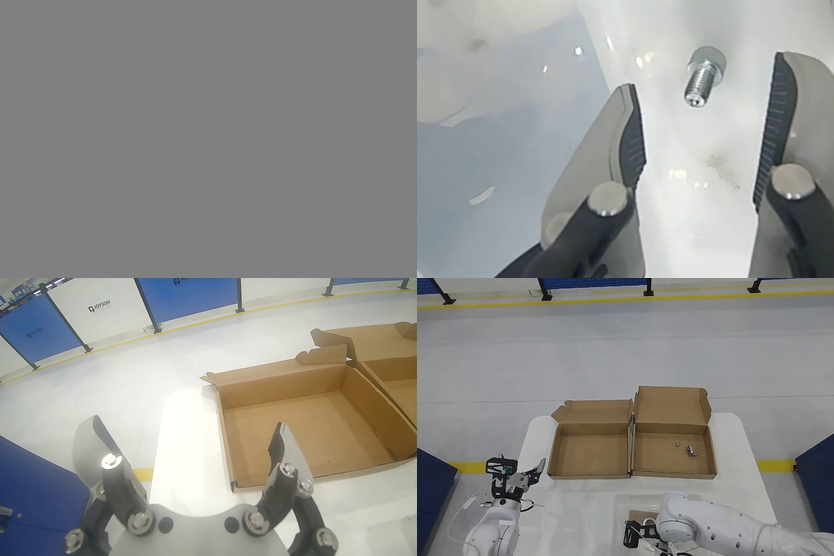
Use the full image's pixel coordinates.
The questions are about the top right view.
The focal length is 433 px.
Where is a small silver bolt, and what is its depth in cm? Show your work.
Pixel: (699, 75)
Edge pixels: (694, 107), (712, 47)
Apparent size = sqrt((712 - 694)^2 + (107 - 47)^2) = 63 px
Actual size ≈ 2.2 cm
Depth = focal length * actual size / apparent size = 433 * 2.2 / 63 = 15.1 cm
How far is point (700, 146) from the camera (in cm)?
17.7
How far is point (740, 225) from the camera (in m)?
0.208
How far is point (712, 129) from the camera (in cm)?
17.0
